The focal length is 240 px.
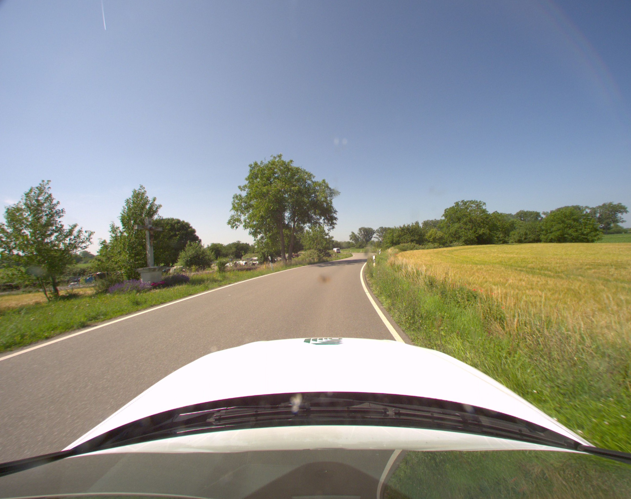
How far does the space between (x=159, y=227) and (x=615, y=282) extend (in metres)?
22.0

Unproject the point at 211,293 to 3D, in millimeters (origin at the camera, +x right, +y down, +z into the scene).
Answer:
(-3786, 1568, 8265)

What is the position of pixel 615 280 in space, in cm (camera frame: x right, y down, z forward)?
(1414, 152, 1130)

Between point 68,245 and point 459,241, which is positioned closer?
point 68,245

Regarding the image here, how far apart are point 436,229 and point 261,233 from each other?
47869mm

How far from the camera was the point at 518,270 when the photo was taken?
15.3m

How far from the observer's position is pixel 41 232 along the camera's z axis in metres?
10.2

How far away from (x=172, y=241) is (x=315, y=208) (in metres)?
17.4

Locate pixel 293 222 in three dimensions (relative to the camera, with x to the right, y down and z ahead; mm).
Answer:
(-3052, -2954, 27791)

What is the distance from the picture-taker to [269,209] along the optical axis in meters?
23.2

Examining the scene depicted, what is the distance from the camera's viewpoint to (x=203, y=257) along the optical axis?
4039 centimetres

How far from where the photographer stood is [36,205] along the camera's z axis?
10.7 metres

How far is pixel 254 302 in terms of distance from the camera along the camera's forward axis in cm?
670

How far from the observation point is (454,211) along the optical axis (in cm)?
6581

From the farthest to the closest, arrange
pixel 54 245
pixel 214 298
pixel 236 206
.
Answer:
pixel 236 206
pixel 54 245
pixel 214 298

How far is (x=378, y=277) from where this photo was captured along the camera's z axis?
27.2 feet

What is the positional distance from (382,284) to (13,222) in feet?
51.7

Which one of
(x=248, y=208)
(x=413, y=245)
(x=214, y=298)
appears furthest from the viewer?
(x=413, y=245)

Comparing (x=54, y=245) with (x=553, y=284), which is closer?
(x=553, y=284)

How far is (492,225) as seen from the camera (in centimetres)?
6584

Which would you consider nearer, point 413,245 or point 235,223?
point 235,223

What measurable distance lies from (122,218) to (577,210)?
9010 cm

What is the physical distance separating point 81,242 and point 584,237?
3677 inches
